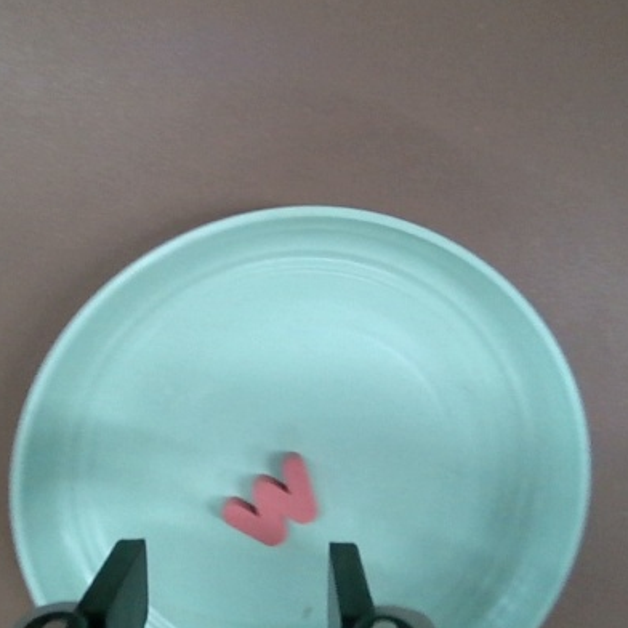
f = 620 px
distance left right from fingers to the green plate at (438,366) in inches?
2.7 in to the right or so.

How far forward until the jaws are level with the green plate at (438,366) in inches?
2.7 in from the fingertips.

